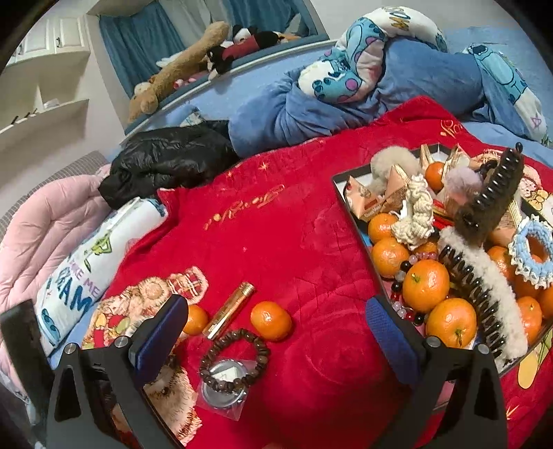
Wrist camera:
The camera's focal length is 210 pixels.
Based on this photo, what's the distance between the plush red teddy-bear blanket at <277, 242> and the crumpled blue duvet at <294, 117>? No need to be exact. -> 48 cm
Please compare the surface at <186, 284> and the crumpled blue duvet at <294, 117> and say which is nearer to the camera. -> the surface at <186, 284>
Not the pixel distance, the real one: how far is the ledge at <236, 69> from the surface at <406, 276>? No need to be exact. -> 124 cm
